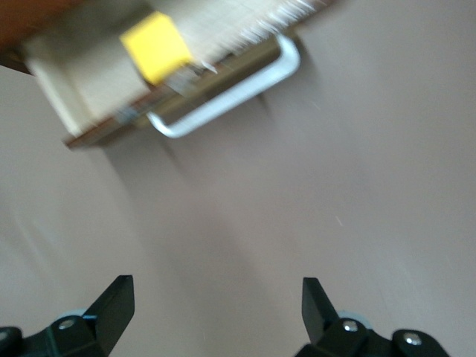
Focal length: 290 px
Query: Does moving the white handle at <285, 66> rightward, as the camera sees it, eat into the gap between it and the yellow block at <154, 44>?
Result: no
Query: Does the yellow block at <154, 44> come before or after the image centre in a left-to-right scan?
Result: before
